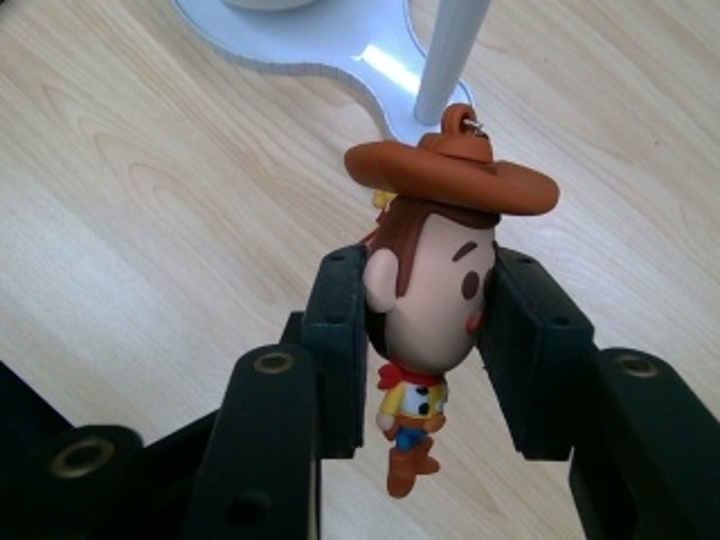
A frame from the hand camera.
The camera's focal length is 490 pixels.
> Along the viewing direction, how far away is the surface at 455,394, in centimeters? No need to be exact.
~31 centimeters
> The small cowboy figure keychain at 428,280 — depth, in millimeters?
~91 millimeters
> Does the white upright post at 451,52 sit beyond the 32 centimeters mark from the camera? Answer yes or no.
no
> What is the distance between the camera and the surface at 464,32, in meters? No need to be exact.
~0.21 meters
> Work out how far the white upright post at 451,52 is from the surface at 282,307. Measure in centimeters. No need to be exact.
~18 centimeters
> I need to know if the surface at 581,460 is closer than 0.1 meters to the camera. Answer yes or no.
yes
